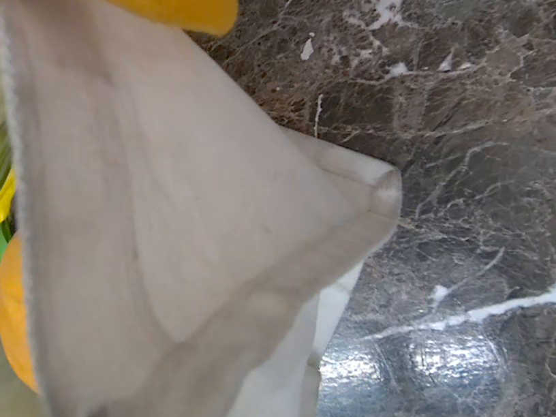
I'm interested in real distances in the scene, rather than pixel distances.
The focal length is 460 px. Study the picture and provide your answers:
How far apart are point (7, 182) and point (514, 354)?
0.902 feet

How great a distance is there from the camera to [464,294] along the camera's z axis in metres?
0.276

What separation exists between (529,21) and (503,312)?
13.8 centimetres

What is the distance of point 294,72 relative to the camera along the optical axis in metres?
0.268

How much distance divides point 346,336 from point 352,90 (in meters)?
0.129

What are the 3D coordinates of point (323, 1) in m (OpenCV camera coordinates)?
(0.025, -0.111, 0.262)

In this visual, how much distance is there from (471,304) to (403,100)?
10.4 cm

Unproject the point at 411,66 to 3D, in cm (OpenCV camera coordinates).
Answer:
(6.9, -7.3, 26.3)

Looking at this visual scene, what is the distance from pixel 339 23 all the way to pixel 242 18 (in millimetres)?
55

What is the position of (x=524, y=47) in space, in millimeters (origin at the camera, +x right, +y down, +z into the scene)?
(120, -78, 258)

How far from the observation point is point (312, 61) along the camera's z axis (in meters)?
0.266

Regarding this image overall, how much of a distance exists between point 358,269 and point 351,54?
111 millimetres

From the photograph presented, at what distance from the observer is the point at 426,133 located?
0.876ft

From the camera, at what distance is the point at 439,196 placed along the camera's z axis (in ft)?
0.887

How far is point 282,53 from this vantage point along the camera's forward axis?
0.267 metres

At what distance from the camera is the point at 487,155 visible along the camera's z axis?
266mm

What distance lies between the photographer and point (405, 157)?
269 mm

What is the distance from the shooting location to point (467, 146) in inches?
10.49
